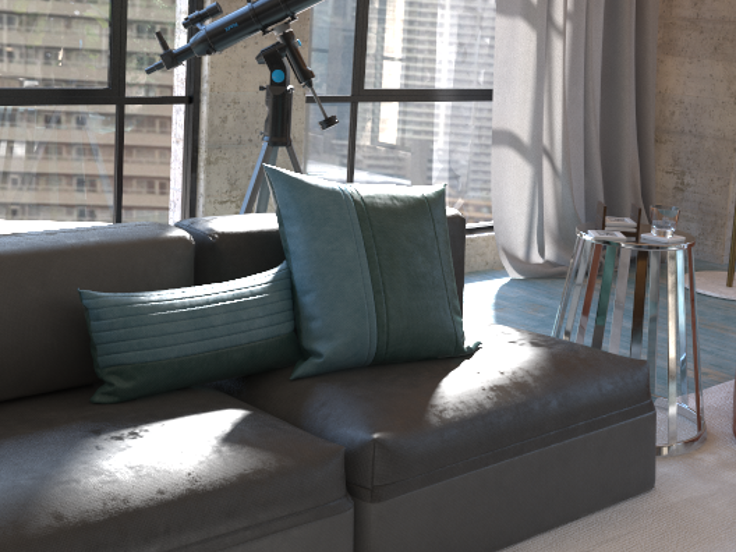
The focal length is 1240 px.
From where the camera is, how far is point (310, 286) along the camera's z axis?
9.52 ft

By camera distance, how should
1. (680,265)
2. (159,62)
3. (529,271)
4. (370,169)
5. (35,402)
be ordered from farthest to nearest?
(529,271) → (370,169) → (159,62) → (680,265) → (35,402)

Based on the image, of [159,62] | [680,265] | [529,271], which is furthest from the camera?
[529,271]

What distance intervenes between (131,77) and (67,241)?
1.89m

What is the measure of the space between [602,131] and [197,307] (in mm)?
3613

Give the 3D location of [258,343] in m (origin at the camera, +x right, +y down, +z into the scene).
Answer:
(-0.24, 0.15, 2.83)

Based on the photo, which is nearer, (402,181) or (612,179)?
(402,181)

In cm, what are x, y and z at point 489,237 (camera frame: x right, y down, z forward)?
(58, -18, 584)

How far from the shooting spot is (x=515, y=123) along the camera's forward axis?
5.59 meters

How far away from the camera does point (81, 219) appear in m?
4.49

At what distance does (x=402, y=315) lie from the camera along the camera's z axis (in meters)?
2.94

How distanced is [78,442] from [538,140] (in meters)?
3.56

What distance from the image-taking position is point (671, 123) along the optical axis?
21.1 feet

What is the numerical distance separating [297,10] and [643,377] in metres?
1.68

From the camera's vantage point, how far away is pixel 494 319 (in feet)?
16.3

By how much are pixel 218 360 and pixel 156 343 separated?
0.52 feet

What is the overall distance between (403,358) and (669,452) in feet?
3.35

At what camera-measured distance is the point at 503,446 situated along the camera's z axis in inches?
112

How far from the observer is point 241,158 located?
4.80 metres

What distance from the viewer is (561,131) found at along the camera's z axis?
18.3 feet

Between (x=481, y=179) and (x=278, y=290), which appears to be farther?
(x=481, y=179)

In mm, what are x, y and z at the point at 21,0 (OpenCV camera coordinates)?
(-1137, -911, 4175)
